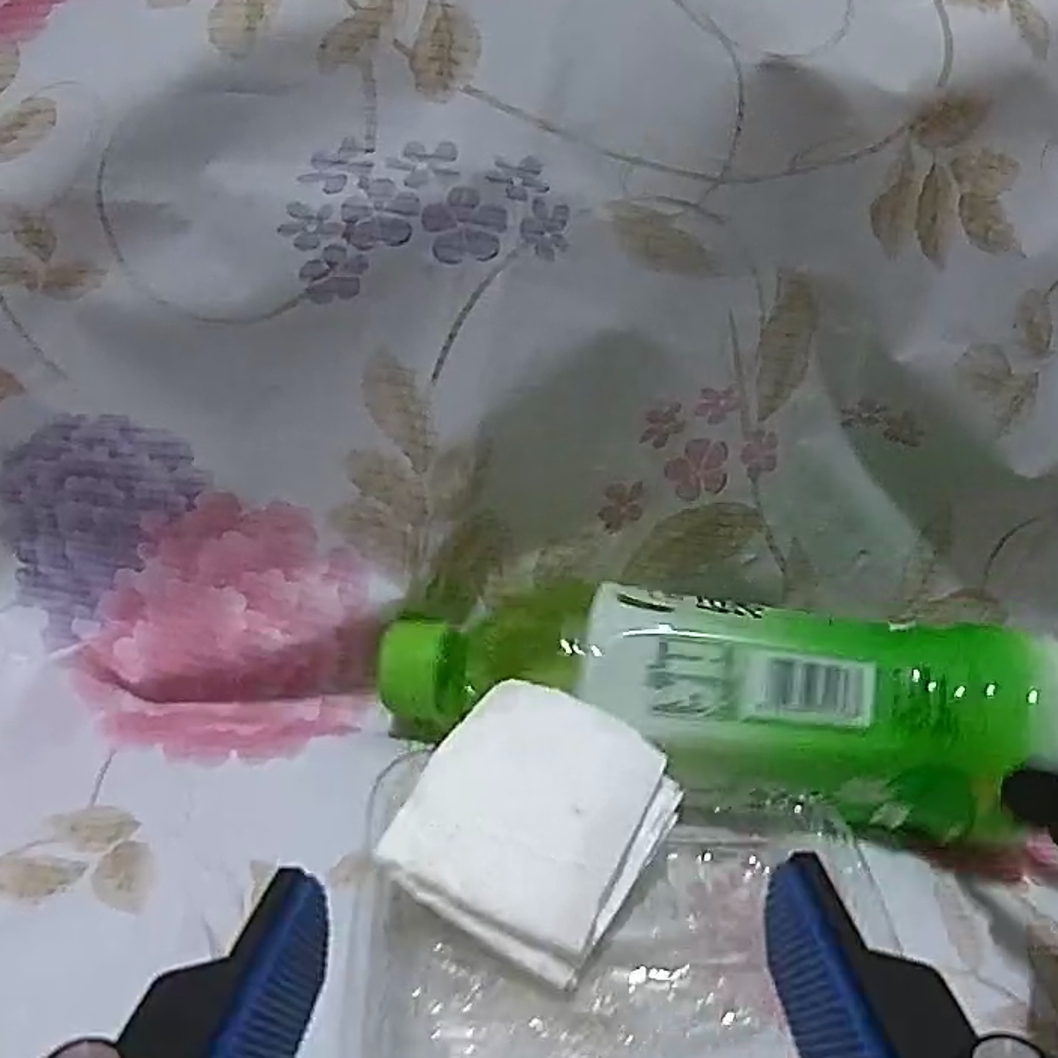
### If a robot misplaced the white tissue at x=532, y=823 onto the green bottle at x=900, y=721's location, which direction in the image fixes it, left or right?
Left

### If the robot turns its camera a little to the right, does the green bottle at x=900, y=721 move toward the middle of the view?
Yes

